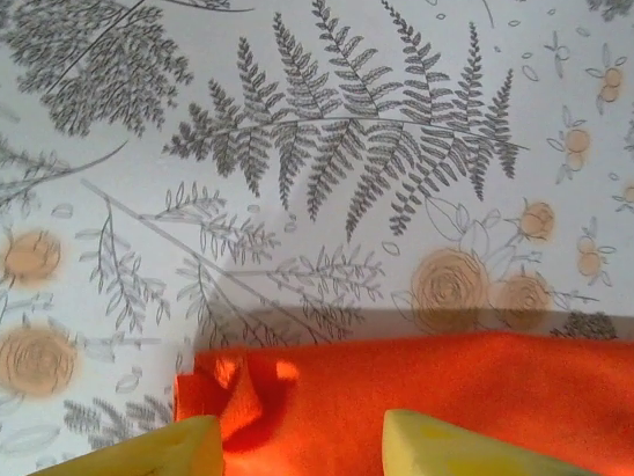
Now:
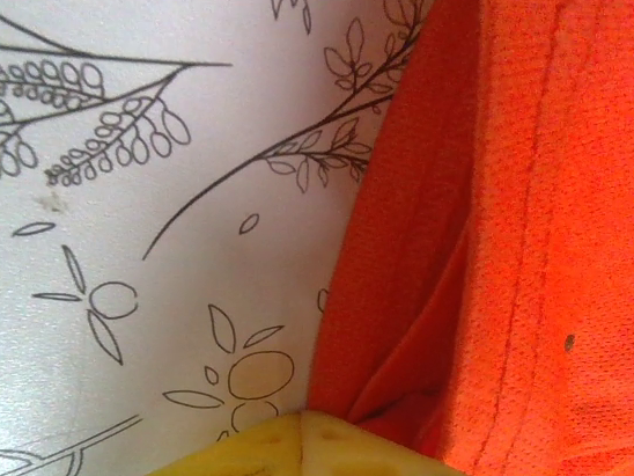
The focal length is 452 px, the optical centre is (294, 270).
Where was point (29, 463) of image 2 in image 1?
out of view
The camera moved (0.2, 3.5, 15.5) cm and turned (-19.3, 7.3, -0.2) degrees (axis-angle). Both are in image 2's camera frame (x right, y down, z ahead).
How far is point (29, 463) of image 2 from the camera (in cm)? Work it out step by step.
Same point in image 1: out of view, so can't triangulate
Estimated depth ≈ 7.4 cm
